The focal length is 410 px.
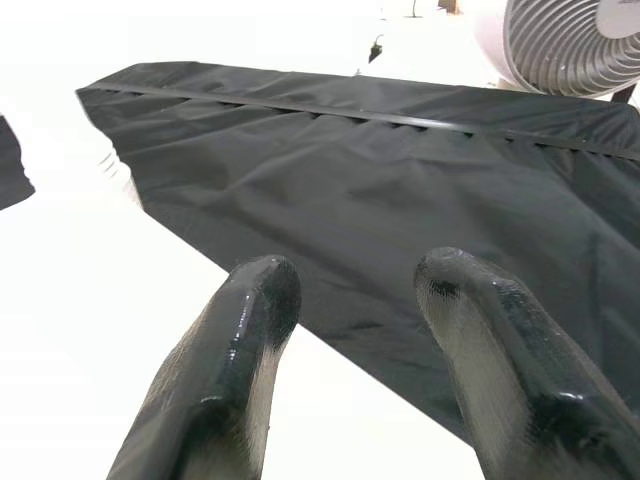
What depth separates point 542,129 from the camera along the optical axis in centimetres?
33.2

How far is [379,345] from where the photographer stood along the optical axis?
0.177m

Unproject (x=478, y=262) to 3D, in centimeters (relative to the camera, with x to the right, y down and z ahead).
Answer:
(3.1, 0.6, 8.3)

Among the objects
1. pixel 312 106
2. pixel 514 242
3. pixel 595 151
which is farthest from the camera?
pixel 312 106

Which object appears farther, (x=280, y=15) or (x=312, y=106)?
(x=280, y=15)

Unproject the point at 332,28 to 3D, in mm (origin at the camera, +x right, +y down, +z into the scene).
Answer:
(17, -485, 970)

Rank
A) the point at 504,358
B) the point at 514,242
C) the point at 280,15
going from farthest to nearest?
the point at 280,15, the point at 514,242, the point at 504,358

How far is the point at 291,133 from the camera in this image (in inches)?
13.99

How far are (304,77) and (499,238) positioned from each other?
32.1 cm

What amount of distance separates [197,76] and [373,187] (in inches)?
12.83

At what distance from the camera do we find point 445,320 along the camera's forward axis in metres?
0.089

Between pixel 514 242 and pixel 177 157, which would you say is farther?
pixel 177 157

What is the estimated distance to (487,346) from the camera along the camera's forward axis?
0.069 m

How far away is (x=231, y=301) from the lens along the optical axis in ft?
0.236

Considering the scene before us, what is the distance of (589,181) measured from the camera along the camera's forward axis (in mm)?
270

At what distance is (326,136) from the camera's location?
34.5 cm

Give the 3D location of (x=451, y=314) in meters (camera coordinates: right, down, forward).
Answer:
(0.026, 0.017, 0.084)

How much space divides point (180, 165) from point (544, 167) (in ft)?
0.887

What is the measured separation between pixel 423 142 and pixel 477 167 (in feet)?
0.176

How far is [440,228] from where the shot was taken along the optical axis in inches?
9.47

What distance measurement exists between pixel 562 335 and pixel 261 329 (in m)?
0.048

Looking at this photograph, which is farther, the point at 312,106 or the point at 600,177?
the point at 312,106

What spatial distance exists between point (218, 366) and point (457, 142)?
0.996 ft
